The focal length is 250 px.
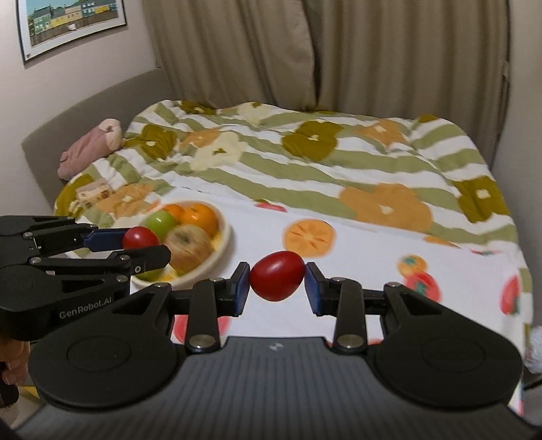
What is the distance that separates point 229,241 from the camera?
1.354 feet

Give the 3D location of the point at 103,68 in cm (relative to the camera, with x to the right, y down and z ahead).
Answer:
(-105.5, -85.8, 111.1)

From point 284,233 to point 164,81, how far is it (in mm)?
1629

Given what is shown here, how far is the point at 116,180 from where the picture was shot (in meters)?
0.95

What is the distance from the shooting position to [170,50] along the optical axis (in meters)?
1.38

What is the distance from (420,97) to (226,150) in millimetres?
1006

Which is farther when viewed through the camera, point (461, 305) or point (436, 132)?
point (436, 132)

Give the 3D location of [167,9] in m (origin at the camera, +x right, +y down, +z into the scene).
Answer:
(-0.702, -1.298, 1.151)

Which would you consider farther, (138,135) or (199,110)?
(199,110)

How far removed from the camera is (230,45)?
47.86 inches

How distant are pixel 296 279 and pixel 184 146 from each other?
112.1cm

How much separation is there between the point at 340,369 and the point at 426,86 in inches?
54.07

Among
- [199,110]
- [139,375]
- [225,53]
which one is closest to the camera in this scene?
[139,375]

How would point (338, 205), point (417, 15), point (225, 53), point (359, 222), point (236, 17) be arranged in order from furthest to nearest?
point (225, 53)
point (236, 17)
point (417, 15)
point (338, 205)
point (359, 222)

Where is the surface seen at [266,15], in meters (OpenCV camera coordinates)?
(-0.044, -0.962, 0.995)

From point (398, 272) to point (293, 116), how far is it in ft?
3.25

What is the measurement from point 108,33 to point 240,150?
4.108 feet

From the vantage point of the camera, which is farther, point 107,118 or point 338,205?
point 107,118

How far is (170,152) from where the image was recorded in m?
1.13

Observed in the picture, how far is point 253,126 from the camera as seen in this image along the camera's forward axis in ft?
3.95

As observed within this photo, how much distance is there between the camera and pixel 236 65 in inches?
51.09

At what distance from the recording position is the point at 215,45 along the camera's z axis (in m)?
1.28

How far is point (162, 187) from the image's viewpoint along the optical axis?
94.1 centimetres
